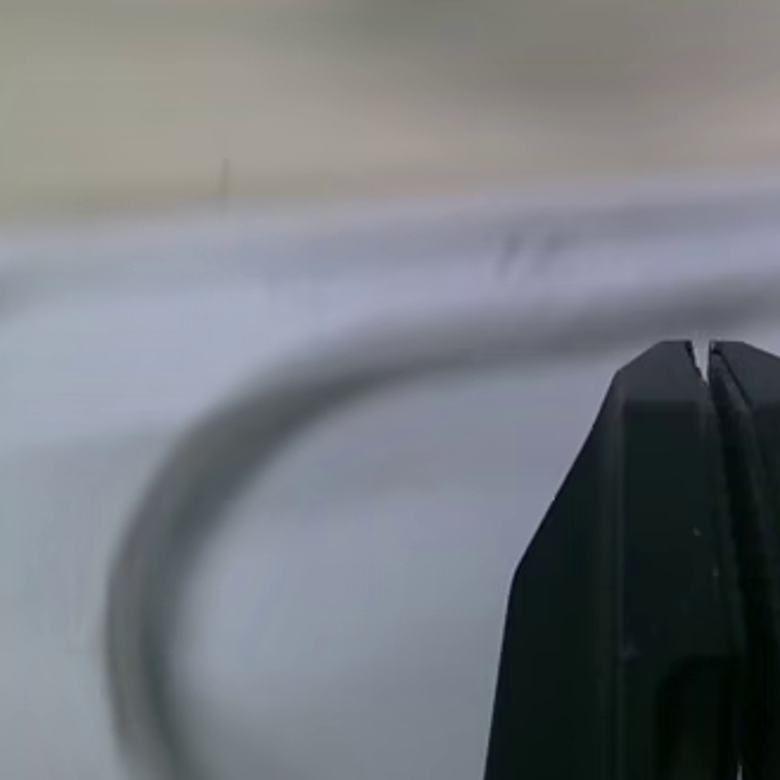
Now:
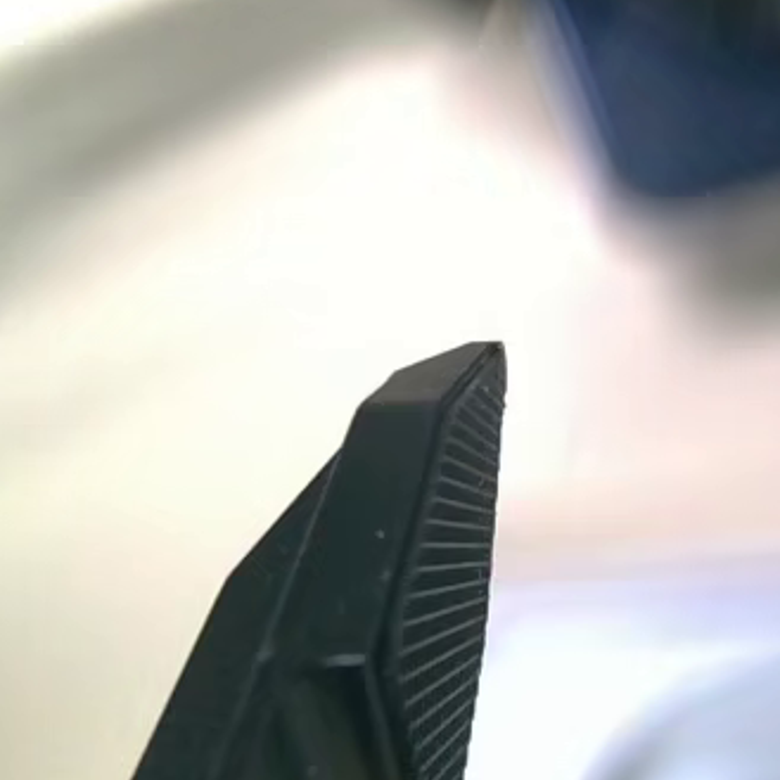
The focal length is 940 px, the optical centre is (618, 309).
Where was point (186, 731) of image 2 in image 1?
on the gripper
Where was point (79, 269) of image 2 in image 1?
out of view
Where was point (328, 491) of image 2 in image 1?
on the gripper
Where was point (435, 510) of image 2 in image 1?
on the gripper
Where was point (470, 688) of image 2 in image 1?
on the gripper
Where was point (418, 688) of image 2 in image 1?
on the gripper
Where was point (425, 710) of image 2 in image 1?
on the gripper
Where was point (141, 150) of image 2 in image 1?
out of view
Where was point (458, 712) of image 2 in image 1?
on the gripper
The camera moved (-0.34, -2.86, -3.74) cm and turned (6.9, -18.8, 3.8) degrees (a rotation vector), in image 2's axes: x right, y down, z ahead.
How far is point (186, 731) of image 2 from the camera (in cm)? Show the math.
In image 1: it moves with the camera, so can't triangulate
Depth by eye: about 5.7 cm
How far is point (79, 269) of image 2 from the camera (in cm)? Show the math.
In image 1: out of view, so can't triangulate
Depth by eye: about 24.0 cm
